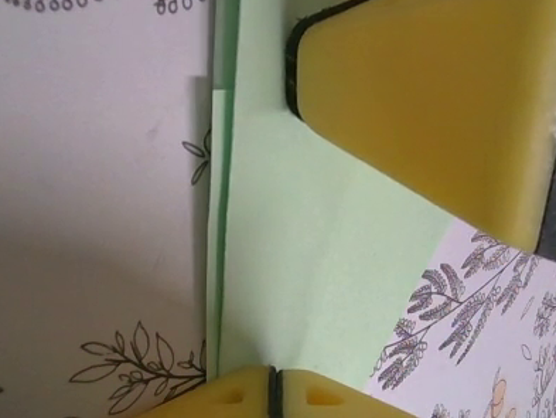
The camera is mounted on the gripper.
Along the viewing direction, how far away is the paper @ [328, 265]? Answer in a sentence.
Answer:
The paper @ [328, 265] sits 103 millimetres from the camera.
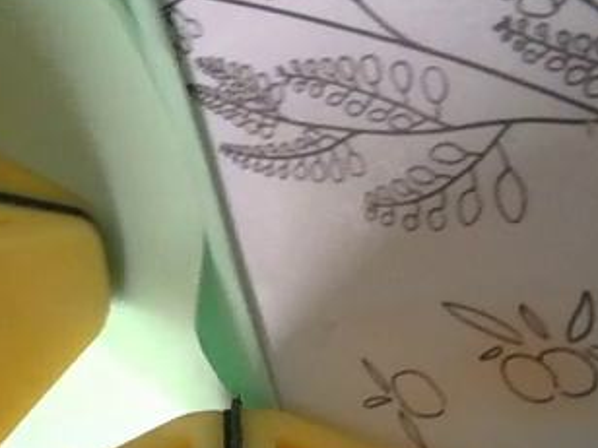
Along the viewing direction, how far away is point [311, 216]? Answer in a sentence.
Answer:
Point [311, 216] sits 82 millimetres from the camera.
